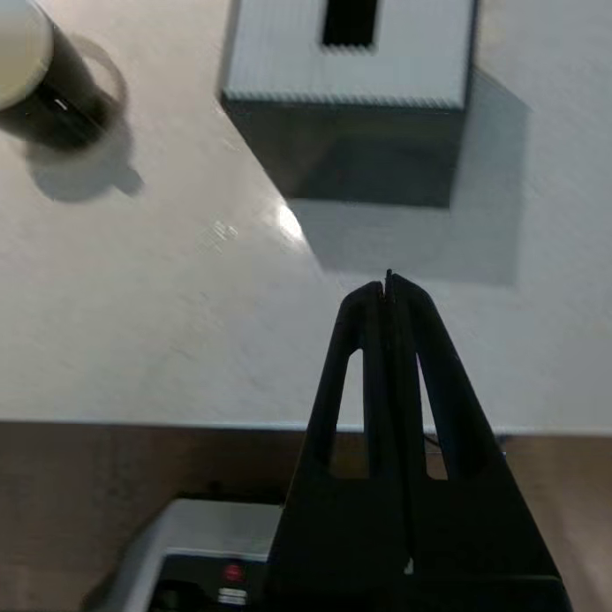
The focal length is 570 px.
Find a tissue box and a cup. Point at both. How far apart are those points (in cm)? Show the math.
Tissue box: at (346, 69), depth ≈ 29.4 cm
Cup: at (12, 73), depth ≈ 39.3 cm
Gap in the image plane ≈ 23.5 cm
Depth gap = 39.3 − 29.4 = 9.9 cm
Distance = √(gap in the image plane² + depth gap²) = √(23.5² + 9.9²) = 25.5 cm
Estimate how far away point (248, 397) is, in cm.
42.7
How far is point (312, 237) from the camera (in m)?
0.442
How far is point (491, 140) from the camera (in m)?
0.436
